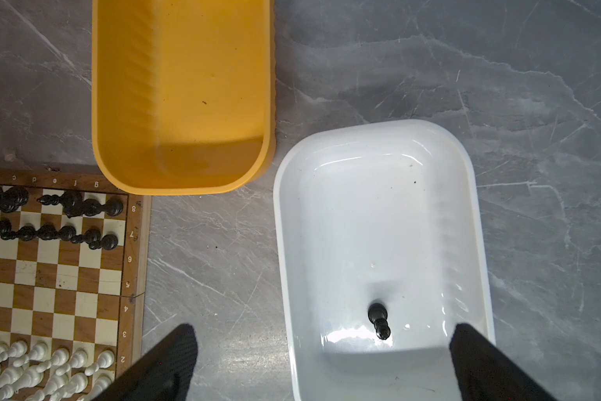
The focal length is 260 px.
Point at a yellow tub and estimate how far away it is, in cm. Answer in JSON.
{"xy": [184, 17], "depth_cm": 30.0}
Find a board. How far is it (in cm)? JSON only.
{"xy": [58, 293], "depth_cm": 29.1}
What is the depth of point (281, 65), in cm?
29.3
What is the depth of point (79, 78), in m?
0.313
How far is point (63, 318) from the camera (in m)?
0.290
